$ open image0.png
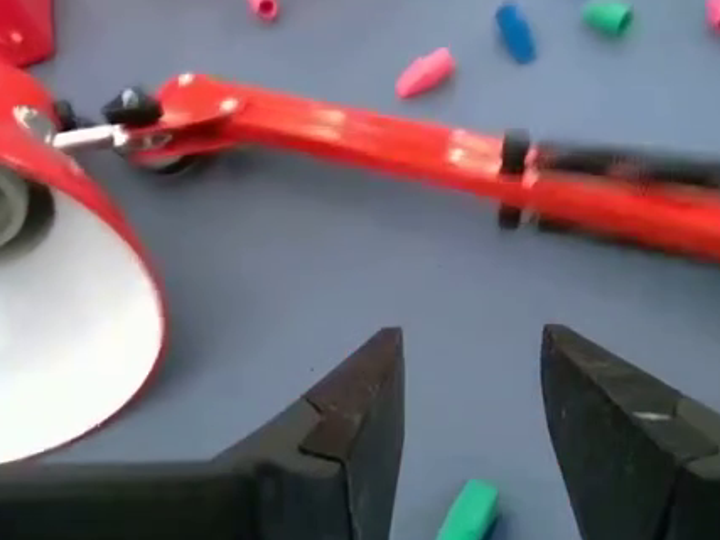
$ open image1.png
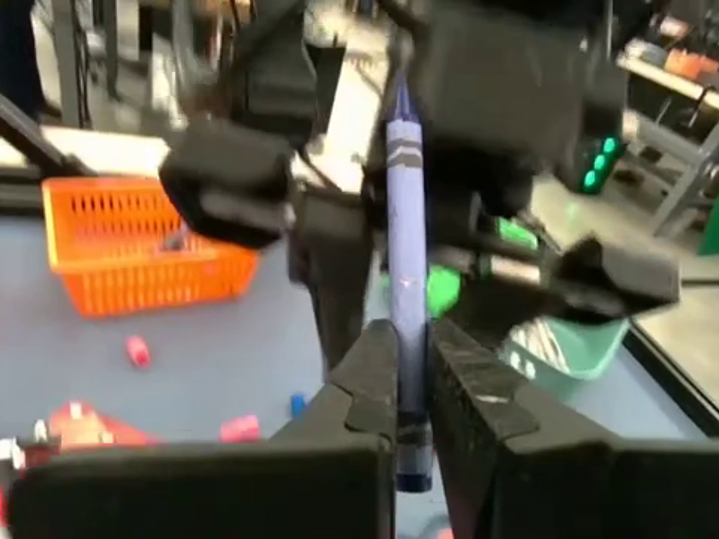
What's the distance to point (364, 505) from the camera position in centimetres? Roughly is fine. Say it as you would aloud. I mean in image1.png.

four centimetres

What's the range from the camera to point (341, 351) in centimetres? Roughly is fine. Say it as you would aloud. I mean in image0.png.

eighteen centimetres

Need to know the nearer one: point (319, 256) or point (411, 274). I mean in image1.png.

point (411, 274)

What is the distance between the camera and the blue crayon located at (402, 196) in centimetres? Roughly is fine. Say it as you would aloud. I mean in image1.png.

eleven centimetres

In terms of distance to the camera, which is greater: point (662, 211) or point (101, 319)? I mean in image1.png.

point (662, 211)

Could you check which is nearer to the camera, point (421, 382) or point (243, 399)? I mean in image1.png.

point (421, 382)

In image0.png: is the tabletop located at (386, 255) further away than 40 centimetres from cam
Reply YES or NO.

NO

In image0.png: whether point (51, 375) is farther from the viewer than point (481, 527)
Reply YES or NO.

YES

